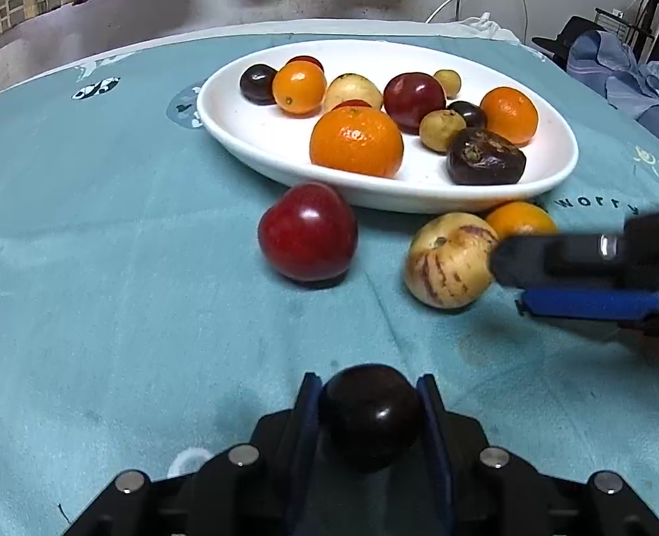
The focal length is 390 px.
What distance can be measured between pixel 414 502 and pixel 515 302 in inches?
3.88

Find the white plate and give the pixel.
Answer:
(549,175)

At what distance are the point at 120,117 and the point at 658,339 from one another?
1.297 ft

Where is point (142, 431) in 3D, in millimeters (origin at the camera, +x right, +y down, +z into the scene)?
(-66, 55, 113)

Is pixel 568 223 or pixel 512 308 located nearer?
pixel 512 308

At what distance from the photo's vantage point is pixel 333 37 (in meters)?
0.428

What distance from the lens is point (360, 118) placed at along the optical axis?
172mm

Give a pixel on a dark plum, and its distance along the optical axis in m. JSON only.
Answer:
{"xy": [370, 415], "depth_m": 0.097}

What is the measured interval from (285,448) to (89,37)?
1.098 meters

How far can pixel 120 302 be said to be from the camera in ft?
0.490

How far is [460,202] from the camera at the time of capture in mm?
156

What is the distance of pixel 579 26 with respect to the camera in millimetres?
799

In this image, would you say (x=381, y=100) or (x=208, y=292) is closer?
(x=208, y=292)

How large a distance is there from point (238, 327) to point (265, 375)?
0.024 meters

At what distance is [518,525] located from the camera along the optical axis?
0.050m

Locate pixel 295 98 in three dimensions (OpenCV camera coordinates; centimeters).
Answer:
(-2.4, -11.3, 23.9)

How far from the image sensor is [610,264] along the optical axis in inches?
3.23

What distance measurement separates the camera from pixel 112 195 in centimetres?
19.8
